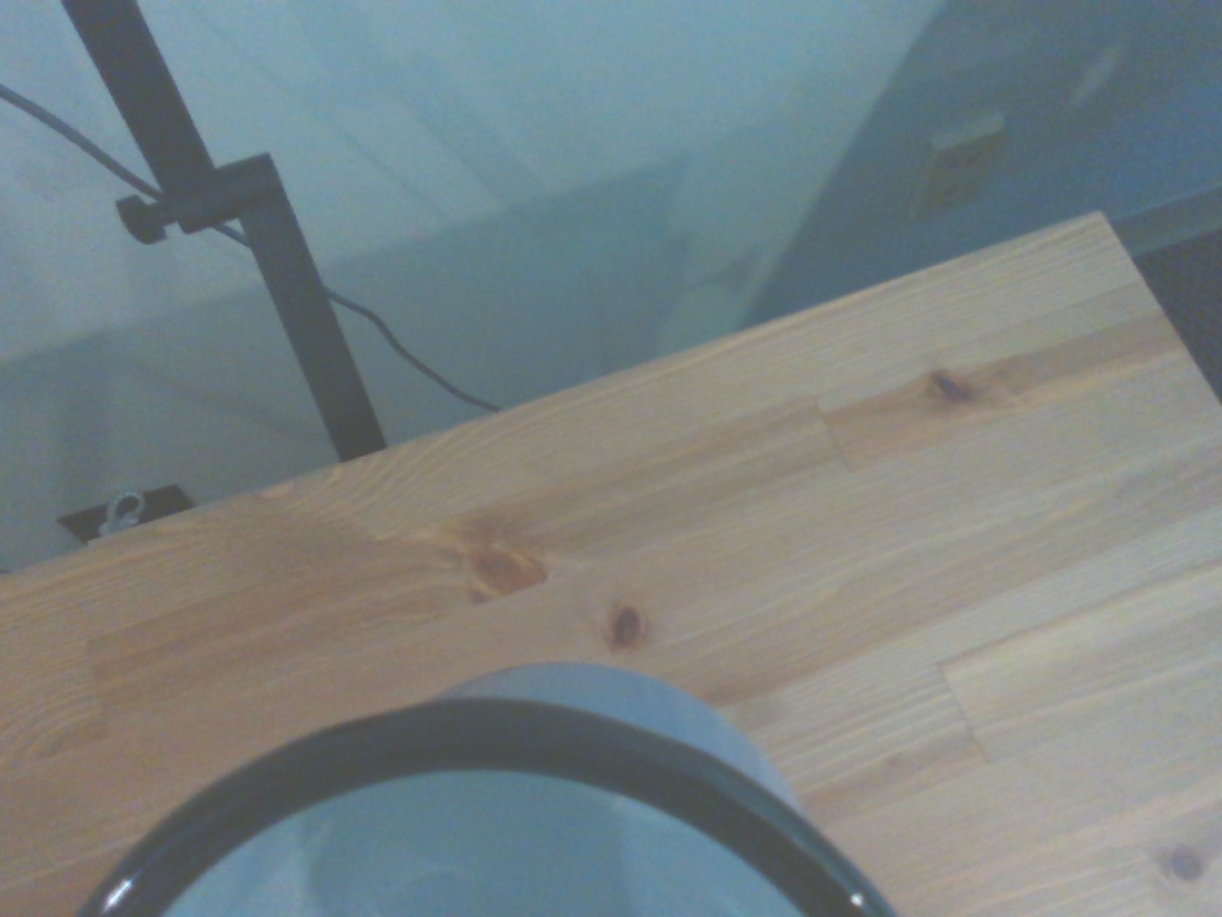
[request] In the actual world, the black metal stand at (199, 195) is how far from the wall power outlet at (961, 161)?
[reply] ~786mm
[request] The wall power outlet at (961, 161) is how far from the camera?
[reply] ~1100mm
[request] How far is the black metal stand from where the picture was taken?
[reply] ~538mm
